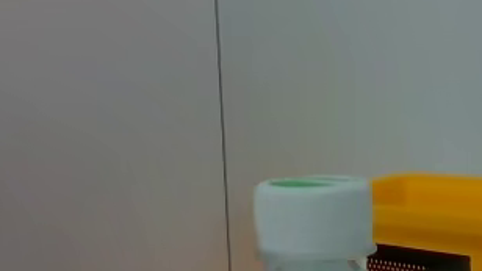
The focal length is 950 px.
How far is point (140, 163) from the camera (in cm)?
61.4
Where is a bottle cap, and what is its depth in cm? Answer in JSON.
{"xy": [313, 218], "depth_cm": 24.0}
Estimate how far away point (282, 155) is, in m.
0.716
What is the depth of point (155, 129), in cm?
62.3
